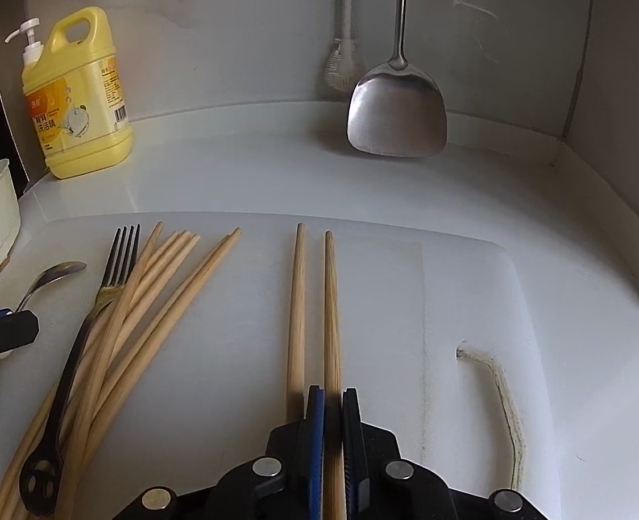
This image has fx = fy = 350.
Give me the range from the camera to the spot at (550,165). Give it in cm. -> about 36.0cm
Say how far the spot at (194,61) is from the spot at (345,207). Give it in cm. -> about 29.3cm
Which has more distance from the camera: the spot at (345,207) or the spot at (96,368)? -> the spot at (345,207)
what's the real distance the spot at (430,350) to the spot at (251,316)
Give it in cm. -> about 8.3cm
